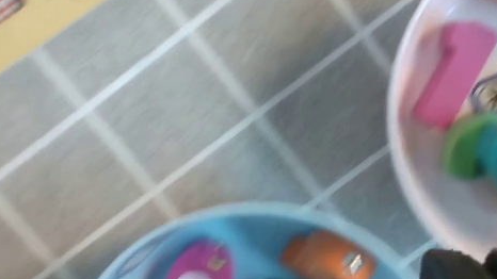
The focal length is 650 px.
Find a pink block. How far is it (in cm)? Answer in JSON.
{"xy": [467, 42], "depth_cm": 21.4}
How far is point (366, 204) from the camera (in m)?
0.237
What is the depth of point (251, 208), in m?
0.236
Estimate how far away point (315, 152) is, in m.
0.235
